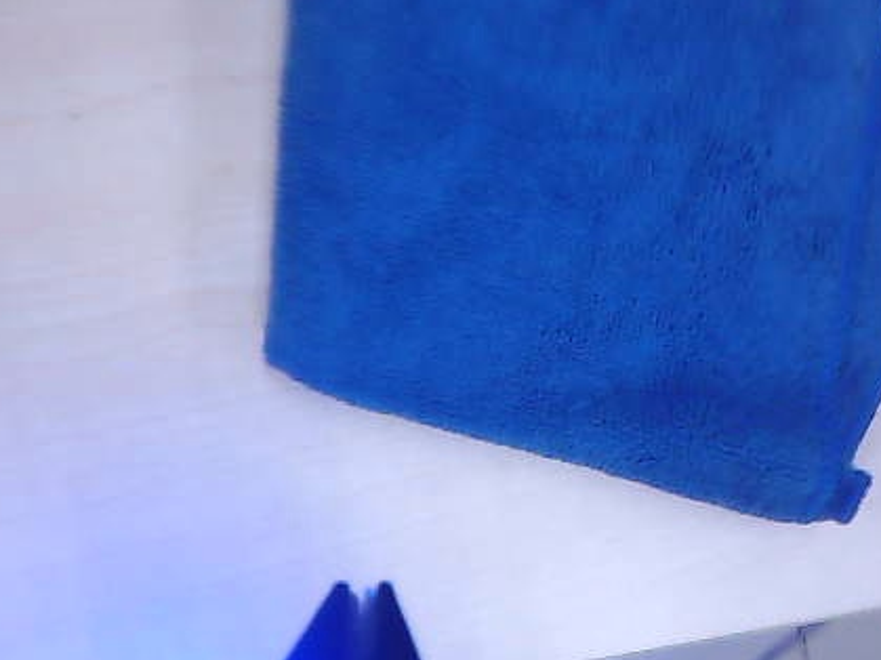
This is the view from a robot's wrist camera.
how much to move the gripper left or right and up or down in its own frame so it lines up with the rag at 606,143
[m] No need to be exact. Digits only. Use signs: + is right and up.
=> [0.05, -0.04]
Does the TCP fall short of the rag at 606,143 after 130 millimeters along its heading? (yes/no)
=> Yes.
